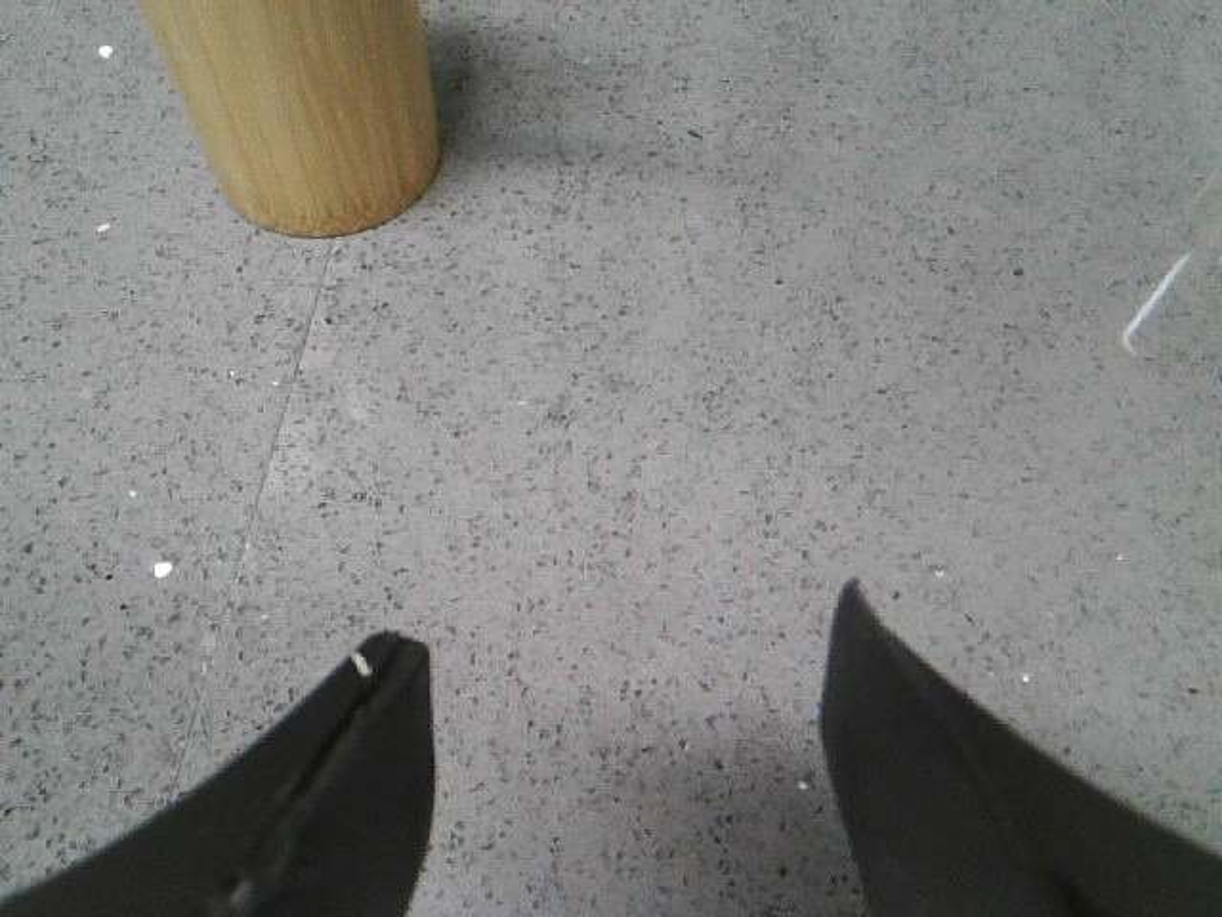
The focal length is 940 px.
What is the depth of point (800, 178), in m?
0.347
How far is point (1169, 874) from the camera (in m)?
0.063
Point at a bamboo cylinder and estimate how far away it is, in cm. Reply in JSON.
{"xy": [308, 94], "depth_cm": 27.6}
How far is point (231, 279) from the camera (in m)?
0.318
